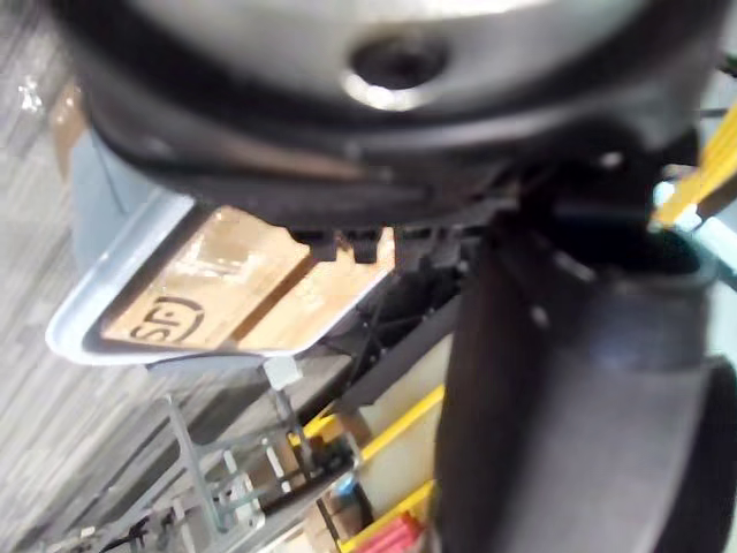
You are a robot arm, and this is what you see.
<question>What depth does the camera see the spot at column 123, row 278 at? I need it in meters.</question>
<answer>0.354</answer>
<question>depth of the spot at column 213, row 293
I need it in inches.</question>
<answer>16.4</answer>
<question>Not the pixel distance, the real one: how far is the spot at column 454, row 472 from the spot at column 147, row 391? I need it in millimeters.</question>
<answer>1896</answer>
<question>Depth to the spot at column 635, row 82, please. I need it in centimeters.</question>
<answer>3.9</answer>
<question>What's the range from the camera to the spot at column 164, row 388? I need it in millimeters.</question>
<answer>1638</answer>
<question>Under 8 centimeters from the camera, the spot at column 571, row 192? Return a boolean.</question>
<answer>True</answer>
